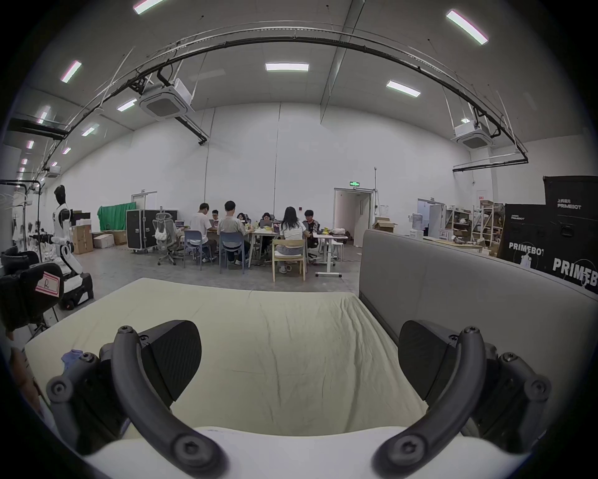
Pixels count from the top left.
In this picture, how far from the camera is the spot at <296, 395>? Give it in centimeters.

roughly 45.1 centimeters

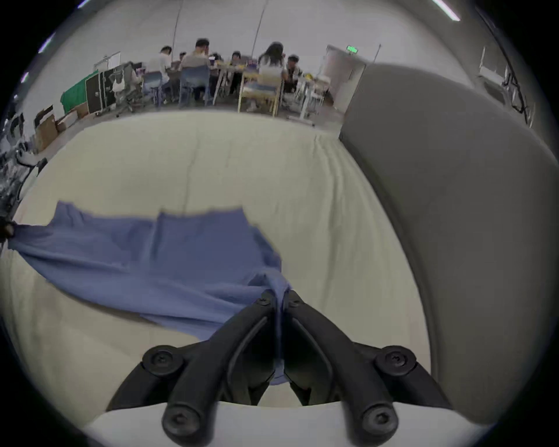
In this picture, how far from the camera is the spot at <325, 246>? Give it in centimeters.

roughly 31.2 centimeters

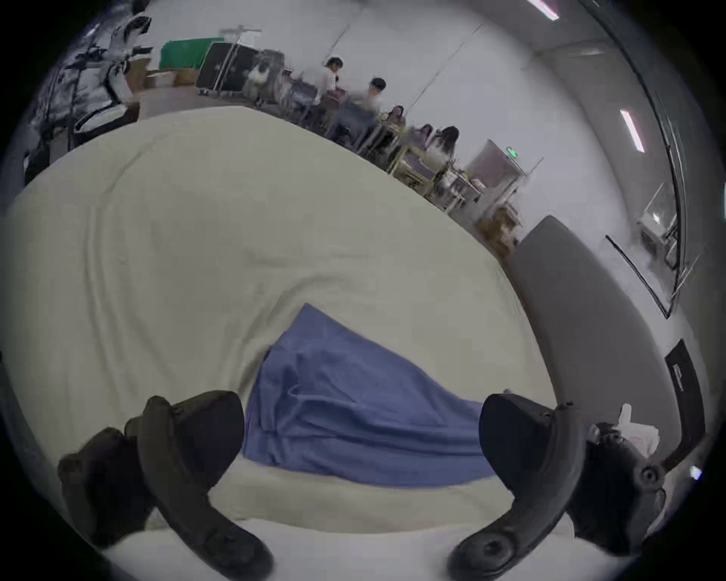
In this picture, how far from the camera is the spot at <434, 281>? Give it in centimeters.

roughly 52.9 centimeters

